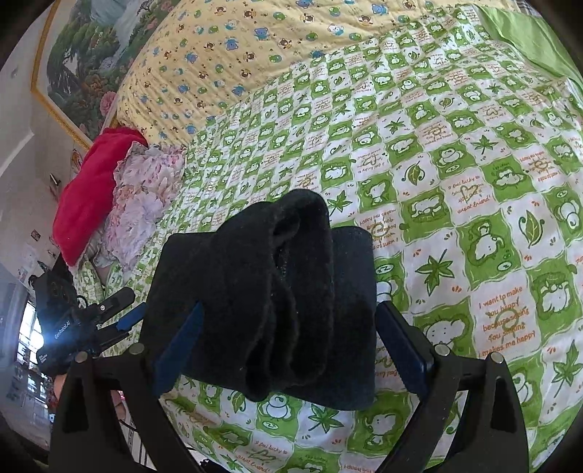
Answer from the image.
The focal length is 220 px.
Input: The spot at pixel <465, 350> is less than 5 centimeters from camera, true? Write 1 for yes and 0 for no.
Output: 0
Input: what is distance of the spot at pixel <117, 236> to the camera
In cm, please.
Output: 51.8
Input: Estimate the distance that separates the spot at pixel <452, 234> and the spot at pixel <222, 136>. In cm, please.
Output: 53.8
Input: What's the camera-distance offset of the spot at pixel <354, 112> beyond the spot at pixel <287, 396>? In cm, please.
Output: 14.9
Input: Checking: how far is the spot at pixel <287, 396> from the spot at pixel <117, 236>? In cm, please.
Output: 64.5
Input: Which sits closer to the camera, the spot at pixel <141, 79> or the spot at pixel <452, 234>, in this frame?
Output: spot at pixel <452, 234>
